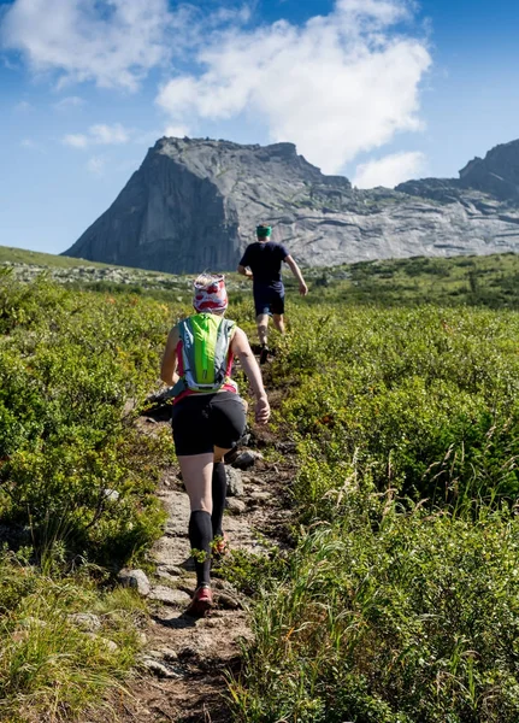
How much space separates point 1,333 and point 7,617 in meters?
7.87

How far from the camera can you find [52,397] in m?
6.63

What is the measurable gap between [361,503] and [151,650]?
70.1 inches

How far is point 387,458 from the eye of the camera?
20.1ft

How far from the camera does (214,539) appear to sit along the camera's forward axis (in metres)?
4.70

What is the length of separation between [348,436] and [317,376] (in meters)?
2.96

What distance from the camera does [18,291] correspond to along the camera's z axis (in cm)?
1247

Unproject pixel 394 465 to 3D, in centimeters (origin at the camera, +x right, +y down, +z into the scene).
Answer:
(114, 88, 579)

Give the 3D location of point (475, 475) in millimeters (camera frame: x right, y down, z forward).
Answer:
(1701, 898, 5398)

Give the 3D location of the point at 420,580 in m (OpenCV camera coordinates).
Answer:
(0.81, 1.09, 3.42)

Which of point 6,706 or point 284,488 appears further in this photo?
point 284,488

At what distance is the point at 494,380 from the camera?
7594 mm

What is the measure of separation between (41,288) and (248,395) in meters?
6.03

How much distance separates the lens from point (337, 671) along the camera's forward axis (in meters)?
3.17

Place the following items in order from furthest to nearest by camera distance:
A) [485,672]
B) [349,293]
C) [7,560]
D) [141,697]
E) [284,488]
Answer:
[349,293] > [284,488] > [7,560] > [141,697] > [485,672]

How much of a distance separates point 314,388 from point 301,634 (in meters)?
4.93

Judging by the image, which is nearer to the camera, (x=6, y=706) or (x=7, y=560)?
(x=6, y=706)

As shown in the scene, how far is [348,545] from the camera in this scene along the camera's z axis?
12.9ft

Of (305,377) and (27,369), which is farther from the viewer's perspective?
(305,377)

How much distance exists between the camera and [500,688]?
9.27 ft

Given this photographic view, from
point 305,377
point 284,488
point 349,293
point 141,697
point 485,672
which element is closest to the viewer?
point 485,672

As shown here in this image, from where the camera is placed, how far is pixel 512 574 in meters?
3.30

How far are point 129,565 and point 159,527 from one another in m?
0.71
